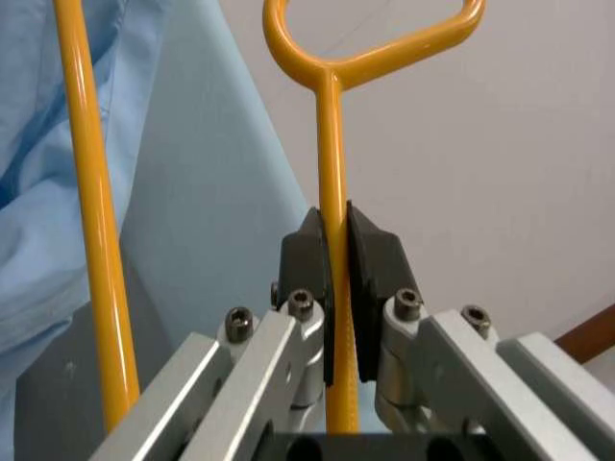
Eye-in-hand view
more remote of point (447, 59) and point (333, 203):
Point (447, 59).
depth to point (312, 159):
764 mm.
range point (312, 159) to point (333, 203):
637 mm.
